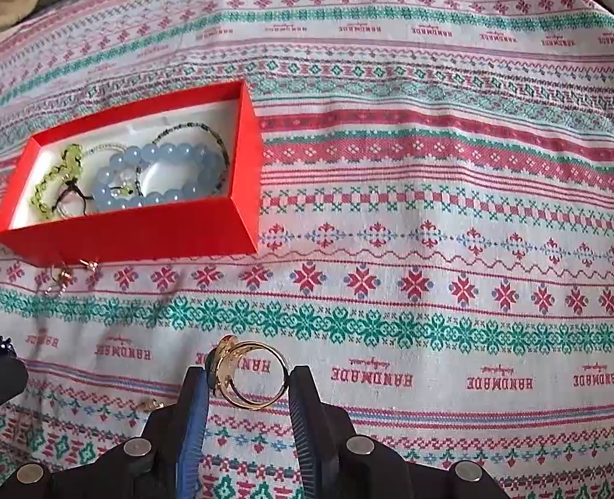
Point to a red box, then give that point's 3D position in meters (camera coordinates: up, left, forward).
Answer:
(132, 233), at (0.011, 0.099, 0.190)

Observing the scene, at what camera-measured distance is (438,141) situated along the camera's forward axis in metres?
0.231

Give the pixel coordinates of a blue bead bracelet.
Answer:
(159, 174)

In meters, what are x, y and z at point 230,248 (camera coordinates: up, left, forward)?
(0.001, 0.044, 0.208)

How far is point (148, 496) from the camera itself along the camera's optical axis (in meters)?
0.057

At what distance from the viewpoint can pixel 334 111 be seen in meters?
0.253

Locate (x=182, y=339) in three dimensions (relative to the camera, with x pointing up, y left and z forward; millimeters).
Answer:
(-49, 68, 187)

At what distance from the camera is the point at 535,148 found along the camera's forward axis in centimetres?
22.8

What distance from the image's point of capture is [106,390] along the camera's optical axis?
0.176 meters

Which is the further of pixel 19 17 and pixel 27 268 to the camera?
pixel 19 17

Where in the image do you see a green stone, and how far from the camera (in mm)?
[247,373], 175 mm

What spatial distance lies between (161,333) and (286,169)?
5.30 inches

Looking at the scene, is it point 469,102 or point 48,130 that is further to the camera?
point 469,102

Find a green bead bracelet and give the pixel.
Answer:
(55, 182)

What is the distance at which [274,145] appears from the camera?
0.254 metres

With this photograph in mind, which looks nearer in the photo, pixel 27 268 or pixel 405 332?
pixel 405 332

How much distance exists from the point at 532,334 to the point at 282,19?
34.9cm

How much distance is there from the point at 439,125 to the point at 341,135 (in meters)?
0.073

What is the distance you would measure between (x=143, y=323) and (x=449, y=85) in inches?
11.58

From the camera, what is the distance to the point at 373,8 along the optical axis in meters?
0.311

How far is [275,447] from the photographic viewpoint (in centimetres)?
15.8
